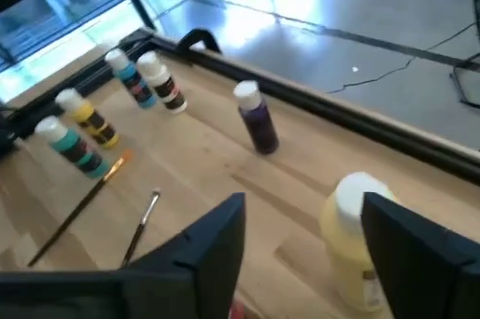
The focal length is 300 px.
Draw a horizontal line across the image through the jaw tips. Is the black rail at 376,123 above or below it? above
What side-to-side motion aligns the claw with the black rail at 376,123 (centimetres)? 11.1 centimetres right
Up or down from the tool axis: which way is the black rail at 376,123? down
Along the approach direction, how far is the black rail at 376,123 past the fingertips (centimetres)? 27.4 centimetres
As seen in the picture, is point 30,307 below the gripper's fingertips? yes
